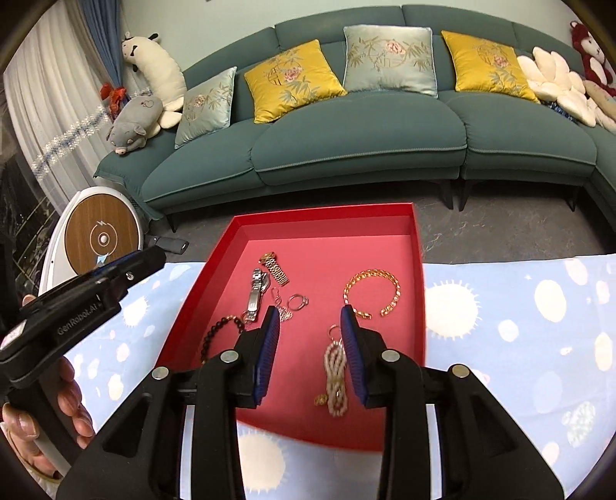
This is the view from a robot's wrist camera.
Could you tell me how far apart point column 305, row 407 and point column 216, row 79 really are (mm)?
~1408 millimeters
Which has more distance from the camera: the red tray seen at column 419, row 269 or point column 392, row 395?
The red tray seen at column 419, row 269
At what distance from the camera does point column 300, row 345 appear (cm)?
~22 centimeters
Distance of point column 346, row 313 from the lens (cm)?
~11 centimeters
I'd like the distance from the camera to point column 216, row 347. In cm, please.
~24 centimeters
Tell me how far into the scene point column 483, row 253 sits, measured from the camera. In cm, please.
~63 centimeters
